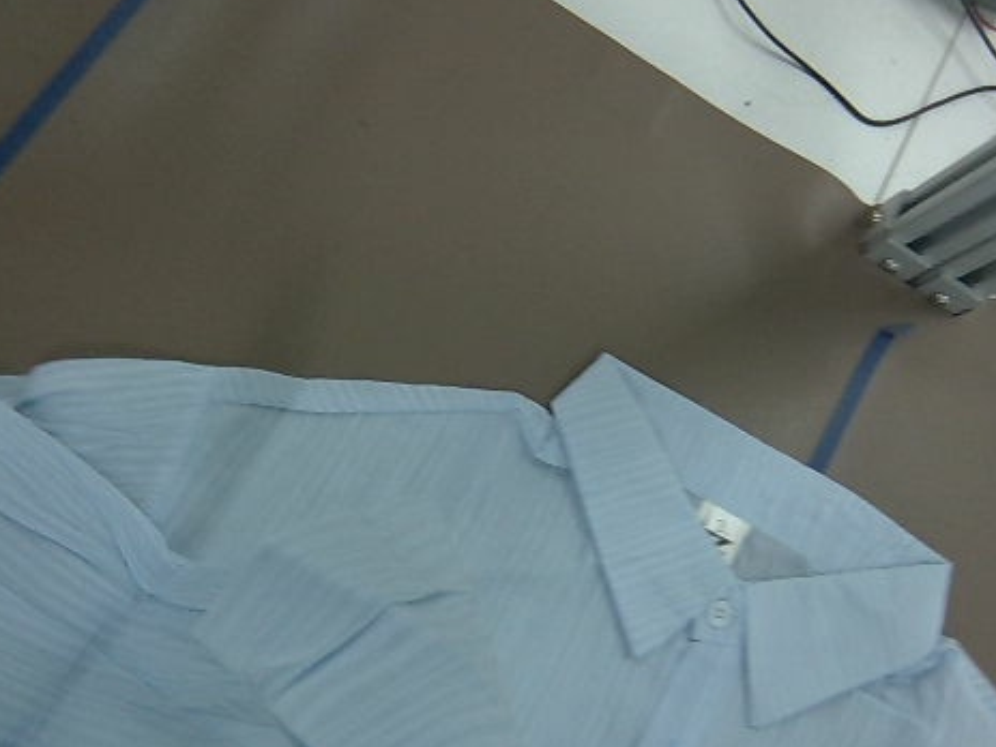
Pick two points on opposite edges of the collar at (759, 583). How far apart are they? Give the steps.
Actual span ≈ 18.1 cm
Endpoints: (573, 477), (905, 667)
Apparent span = √((905 − 573)² + (667 − 477)²) = 383 px
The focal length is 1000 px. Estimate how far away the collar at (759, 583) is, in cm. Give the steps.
Depth = focal length × actual span ÷ apparent span = 1000 × 18.1 ÷ 383 = 47.3 cm
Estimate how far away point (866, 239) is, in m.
0.513
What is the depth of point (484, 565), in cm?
43.9
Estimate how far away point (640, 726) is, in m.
0.440
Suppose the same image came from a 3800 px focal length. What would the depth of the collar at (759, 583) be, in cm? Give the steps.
Depth = focal length × actual span ÷ apparent span = 3800 × 18.1 ÷ 383 = 179.6 cm
